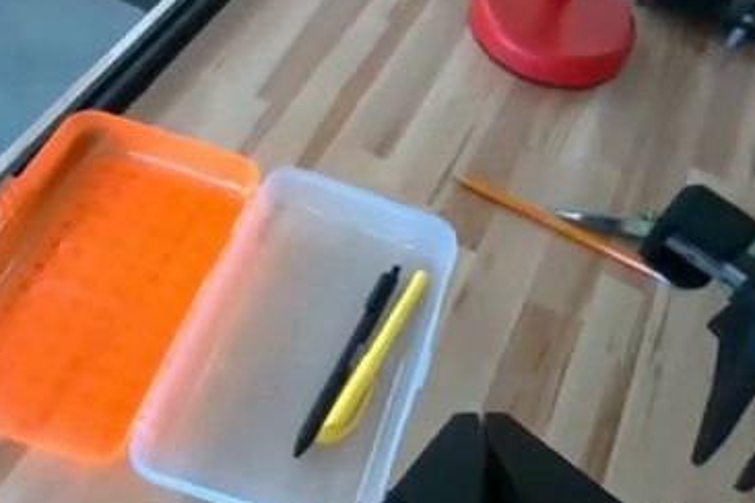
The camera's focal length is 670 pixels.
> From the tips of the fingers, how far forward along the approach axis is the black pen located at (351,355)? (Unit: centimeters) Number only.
29.6
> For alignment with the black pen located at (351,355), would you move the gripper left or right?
left
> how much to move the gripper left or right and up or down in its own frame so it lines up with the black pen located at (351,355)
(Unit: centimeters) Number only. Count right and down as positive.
-5.9, 10.1
